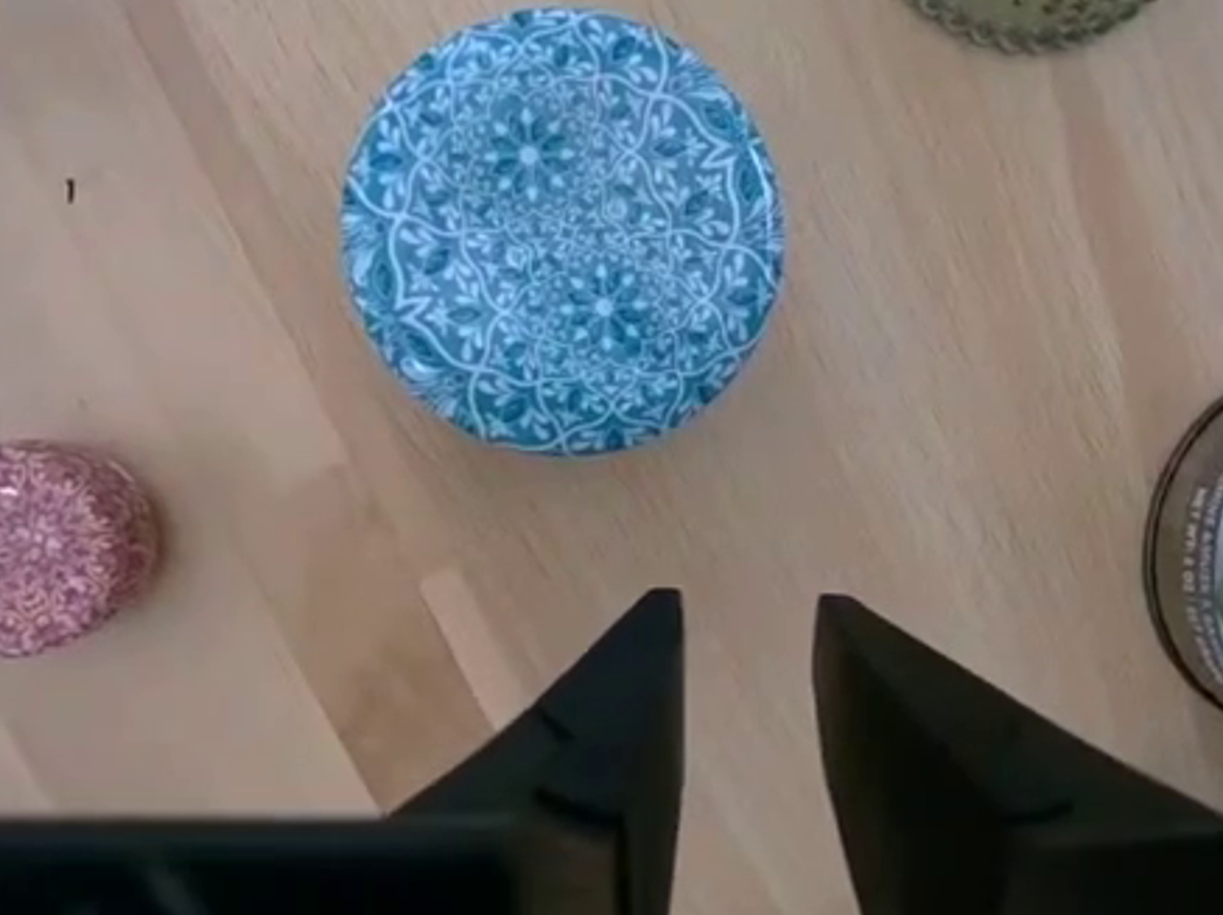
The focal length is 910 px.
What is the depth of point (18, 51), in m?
0.28
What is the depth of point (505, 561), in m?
0.31
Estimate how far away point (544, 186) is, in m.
0.11
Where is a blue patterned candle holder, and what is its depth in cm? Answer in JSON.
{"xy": [561, 214], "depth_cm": 11.5}
